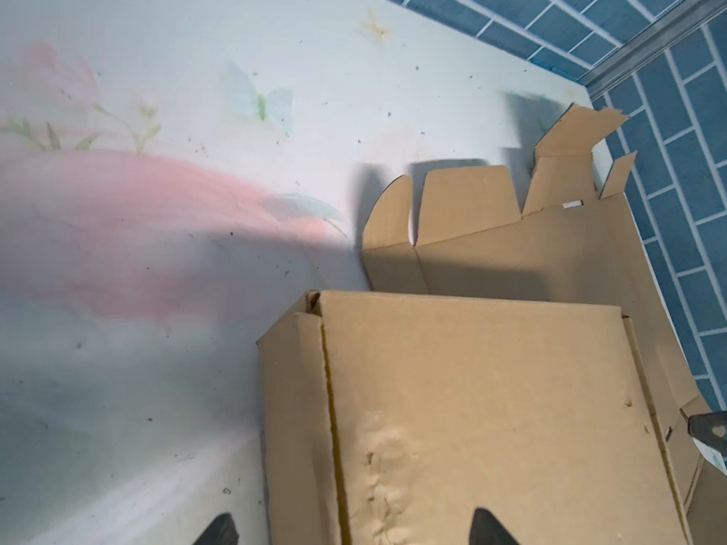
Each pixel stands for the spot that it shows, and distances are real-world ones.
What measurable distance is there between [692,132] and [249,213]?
69.7cm

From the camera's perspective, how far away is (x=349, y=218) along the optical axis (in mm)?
233

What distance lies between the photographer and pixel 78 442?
121 millimetres

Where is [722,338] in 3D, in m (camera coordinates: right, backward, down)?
(0.549, -0.564, 0.097)

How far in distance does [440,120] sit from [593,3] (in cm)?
33.4

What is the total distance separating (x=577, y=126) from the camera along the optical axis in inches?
15.92

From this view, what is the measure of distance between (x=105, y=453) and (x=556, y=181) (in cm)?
44.8

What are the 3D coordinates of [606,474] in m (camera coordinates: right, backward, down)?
(0.144, -0.206, 0.113)

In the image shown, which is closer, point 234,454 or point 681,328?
point 234,454

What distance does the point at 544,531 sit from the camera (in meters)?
0.16

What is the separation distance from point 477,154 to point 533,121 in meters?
0.15

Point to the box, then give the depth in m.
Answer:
(490,440), 0.159 m

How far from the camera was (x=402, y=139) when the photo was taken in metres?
0.29

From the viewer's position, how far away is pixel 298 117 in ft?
0.78

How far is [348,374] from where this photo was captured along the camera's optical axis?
0.419 feet

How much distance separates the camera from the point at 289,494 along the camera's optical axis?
128 mm

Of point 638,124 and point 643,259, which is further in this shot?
point 638,124
